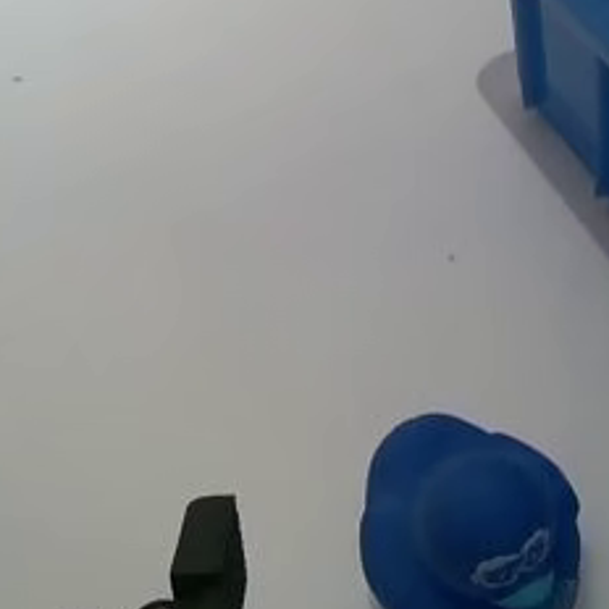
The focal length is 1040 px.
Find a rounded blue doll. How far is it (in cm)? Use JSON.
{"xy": [468, 531], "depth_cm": 19.0}
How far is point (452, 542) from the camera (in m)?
0.191
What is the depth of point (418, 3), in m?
0.387
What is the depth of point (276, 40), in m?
0.381
